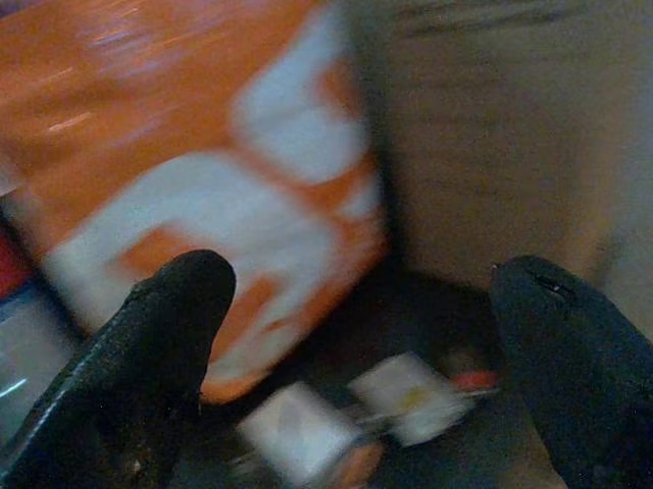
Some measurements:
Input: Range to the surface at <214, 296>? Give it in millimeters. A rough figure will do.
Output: approximately 91 mm
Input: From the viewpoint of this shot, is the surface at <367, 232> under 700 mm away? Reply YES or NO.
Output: YES
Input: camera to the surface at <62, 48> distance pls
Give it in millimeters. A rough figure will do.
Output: approximately 253 mm
